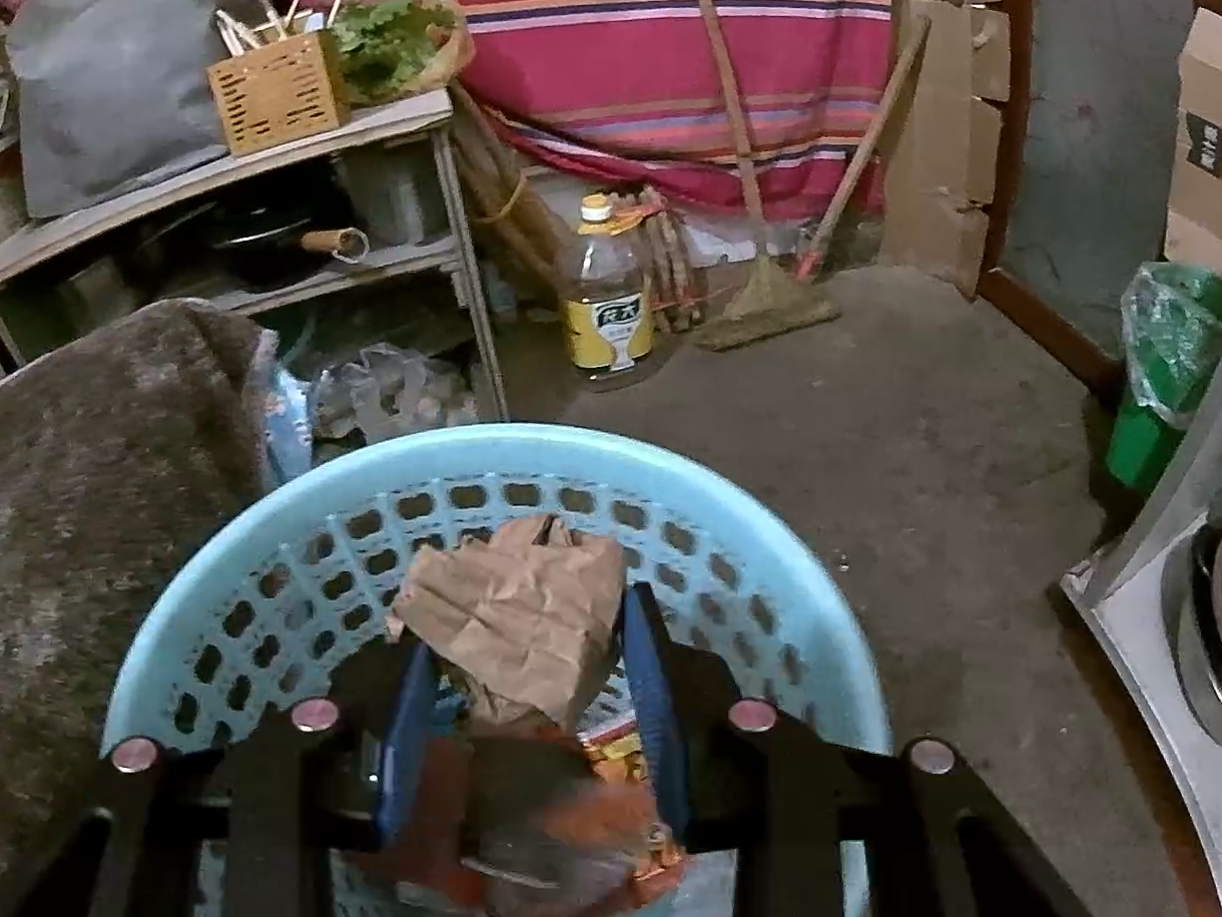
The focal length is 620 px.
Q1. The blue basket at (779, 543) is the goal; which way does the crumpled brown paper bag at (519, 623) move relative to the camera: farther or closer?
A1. farther

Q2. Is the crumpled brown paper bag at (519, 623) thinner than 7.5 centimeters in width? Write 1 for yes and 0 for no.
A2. 1

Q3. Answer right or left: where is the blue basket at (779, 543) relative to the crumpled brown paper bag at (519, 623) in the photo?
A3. right

